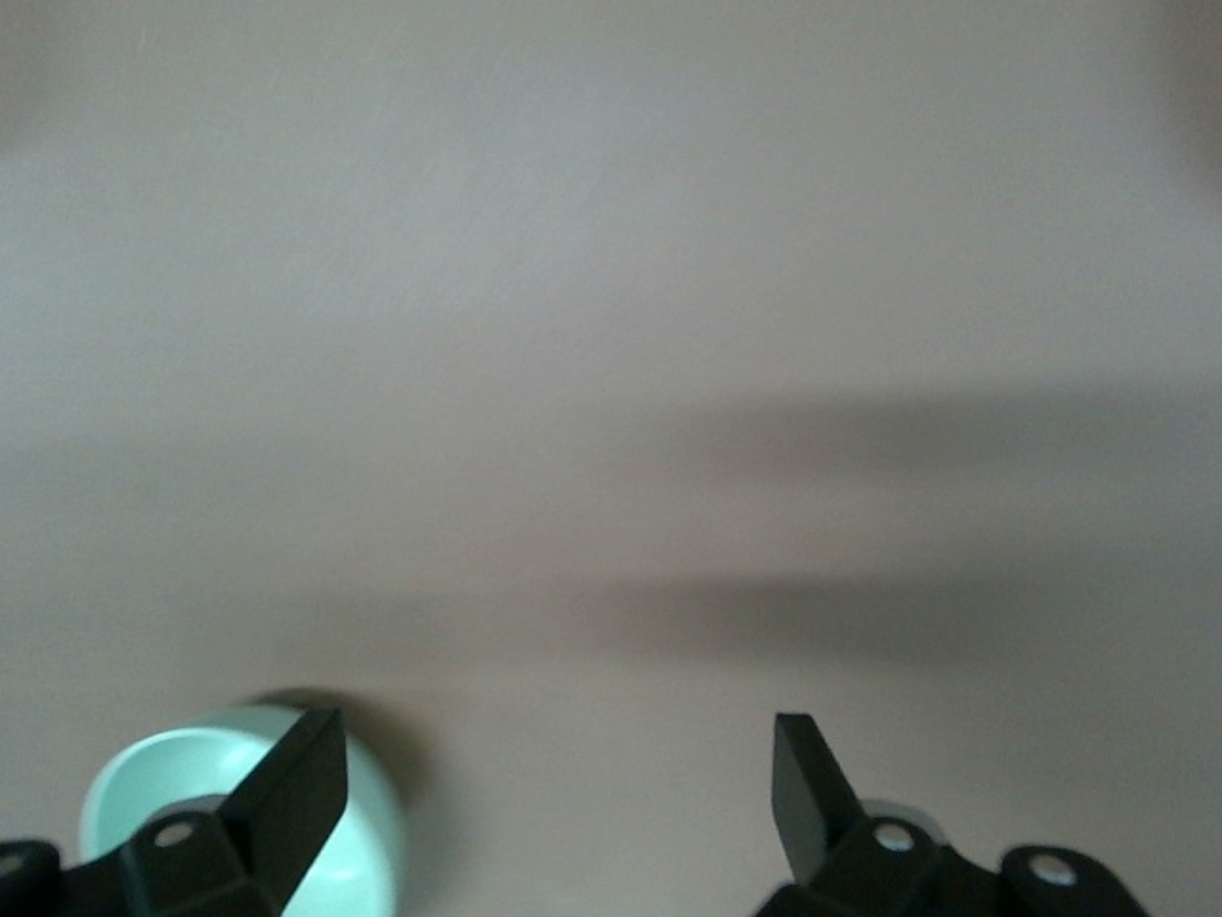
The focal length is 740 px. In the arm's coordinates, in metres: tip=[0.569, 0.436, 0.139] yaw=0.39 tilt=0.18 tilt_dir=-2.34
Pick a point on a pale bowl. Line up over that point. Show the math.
Pale bowl: pixel (348, 866)
Spot straight below the gripper: (642, 545)
Error right in the picture ≈ -0.133 m
Error up in the picture ≈ -0.154 m
Picture right, in the arm's axes = (cos(yaw), sin(yaw)) = (cos(0.39), sin(0.39)) = (0.925, 0.380)
Picture up, in the arm's axes = (-sin(yaw), cos(yaw)) = (-0.380, 0.925)
Move = error right * picture right + error up * picture up = -0.133 * (0.925, 0.380) + (-0.154) * (-0.380, 0.925) = (-0.065, -0.193) m
Target = tip + move = (0.569, 0.436) + (-0.065, -0.193) = (0.504, 0.243) m
Length of the move = sqrt((-0.065)^2 + (-0.193)^2) = 0.204 m
Lined up already (within 0.02 m)? 0.204 >= 0.02, so no
